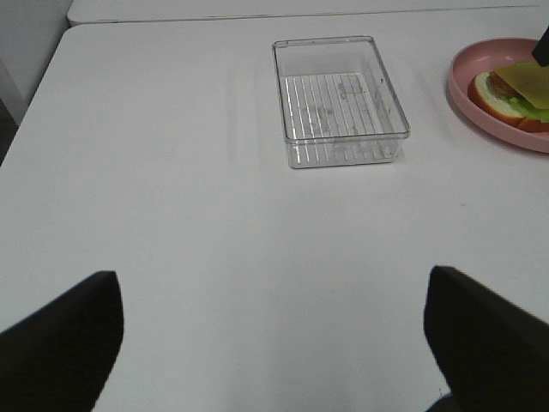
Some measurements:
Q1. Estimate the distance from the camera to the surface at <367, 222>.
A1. 43 centimetres.

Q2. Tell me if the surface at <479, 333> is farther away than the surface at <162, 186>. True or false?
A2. False.

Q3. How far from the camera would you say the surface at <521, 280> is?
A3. 39 centimetres.

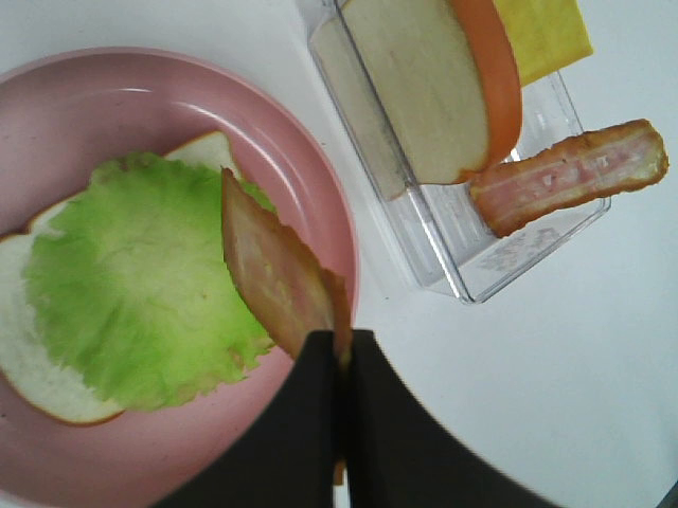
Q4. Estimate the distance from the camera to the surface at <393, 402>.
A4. 9 centimetres.

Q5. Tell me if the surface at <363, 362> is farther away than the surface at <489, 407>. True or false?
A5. False.

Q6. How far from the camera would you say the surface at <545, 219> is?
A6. 37 centimetres.

